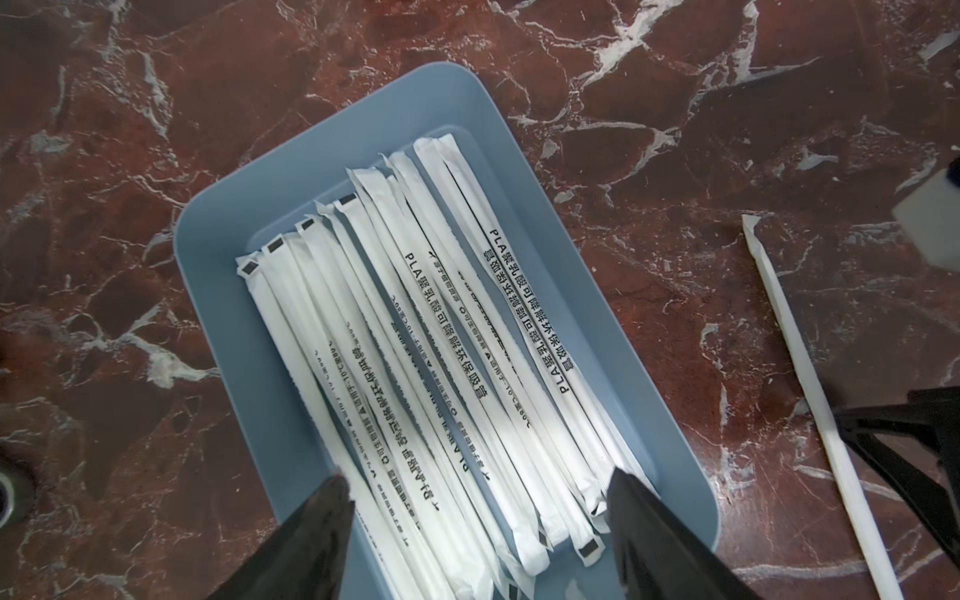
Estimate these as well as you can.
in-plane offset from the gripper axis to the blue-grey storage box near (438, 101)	2.5cm left / 9.5cm up
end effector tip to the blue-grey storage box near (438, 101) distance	19.6cm
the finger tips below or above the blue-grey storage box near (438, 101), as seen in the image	below
